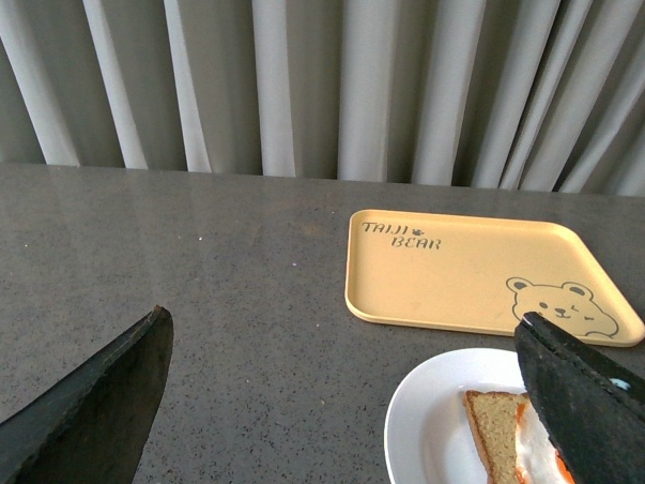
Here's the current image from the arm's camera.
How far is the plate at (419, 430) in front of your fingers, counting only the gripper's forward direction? 124 mm
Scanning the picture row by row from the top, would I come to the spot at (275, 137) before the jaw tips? yes
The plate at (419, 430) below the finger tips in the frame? yes
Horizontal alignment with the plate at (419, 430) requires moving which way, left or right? right
